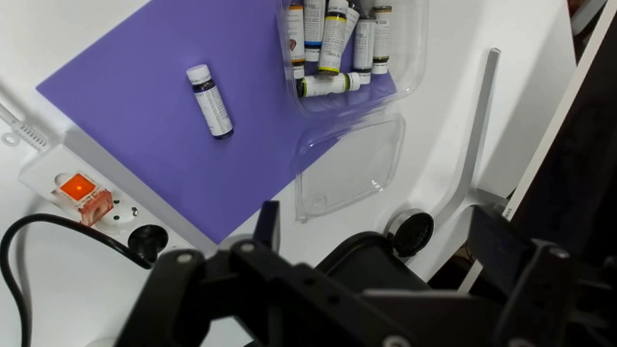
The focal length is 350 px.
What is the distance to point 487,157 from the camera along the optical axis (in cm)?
67.7

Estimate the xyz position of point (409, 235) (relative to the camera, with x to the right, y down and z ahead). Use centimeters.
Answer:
(16.6, 10.2, 59.4)

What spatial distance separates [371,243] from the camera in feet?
1.895

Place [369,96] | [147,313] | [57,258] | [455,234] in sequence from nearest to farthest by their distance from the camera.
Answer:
[147,313] < [57,258] < [369,96] < [455,234]

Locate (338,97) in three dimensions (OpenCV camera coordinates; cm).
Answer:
(3.7, -10.2, 46.4)

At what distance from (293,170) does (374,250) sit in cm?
20.2

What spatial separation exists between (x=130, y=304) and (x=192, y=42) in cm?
32.0

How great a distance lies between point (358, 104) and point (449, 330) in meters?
0.424

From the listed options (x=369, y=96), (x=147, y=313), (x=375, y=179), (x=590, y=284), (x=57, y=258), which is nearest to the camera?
(x=147, y=313)

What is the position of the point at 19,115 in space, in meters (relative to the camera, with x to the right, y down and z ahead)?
(-0.261, -0.054, 0.318)

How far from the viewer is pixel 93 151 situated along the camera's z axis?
1.127ft

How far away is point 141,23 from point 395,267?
0.455 metres

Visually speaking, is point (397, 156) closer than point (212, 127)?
No

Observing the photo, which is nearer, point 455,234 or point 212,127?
point 212,127

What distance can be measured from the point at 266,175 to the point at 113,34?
22.3 cm

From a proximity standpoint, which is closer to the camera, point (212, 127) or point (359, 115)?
point (212, 127)

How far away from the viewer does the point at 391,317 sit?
88 mm

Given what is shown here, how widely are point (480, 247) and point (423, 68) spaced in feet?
1.387

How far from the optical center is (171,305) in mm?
88

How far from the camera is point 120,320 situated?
43.5 cm

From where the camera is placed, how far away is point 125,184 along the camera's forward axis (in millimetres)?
361

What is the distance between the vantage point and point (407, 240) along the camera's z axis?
1.949 ft

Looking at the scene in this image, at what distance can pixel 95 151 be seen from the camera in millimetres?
346
